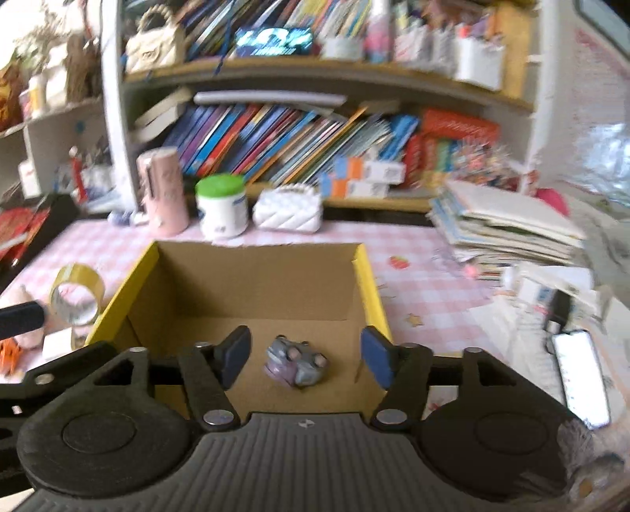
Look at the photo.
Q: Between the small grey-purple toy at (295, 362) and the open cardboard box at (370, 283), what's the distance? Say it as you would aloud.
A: ten centimetres
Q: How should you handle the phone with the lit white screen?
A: Grip it gently by its edges and avoid pressing on the screen.
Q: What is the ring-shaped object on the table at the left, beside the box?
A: A roll of yellowish tape
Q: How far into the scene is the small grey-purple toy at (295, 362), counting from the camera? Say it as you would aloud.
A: twenty-seven centimetres
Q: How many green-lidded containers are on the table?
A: There is one green-lidded container on the table.
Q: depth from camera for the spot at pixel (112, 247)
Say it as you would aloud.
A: fifty-one centimetres
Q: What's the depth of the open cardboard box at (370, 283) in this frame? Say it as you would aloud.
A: twenty-six centimetres
